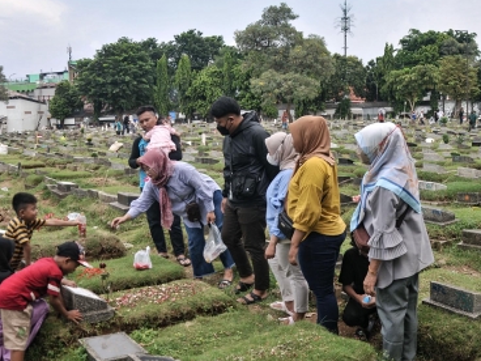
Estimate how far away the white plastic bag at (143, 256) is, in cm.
566.0
